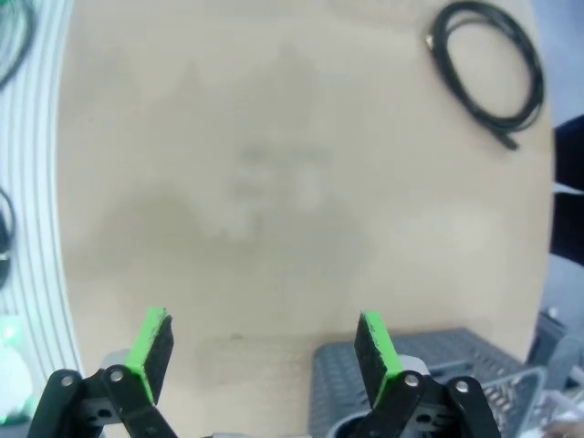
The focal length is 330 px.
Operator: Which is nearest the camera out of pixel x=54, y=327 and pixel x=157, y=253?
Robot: Pixel x=157, y=253
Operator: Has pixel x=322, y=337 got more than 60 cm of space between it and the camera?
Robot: No
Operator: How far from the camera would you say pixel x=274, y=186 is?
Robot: About 30.6 cm
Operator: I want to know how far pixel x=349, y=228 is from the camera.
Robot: About 31.9 cm
